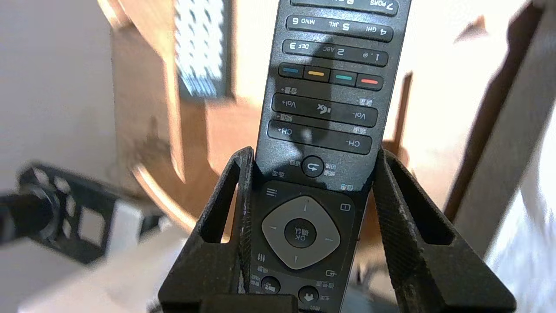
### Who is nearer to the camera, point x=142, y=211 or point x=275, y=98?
point x=275, y=98

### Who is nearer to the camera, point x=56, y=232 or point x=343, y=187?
point x=343, y=187

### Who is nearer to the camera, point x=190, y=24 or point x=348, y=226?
point x=348, y=226

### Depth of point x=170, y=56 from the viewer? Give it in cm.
28.7 cm

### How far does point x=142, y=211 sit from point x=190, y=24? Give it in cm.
34.5 cm

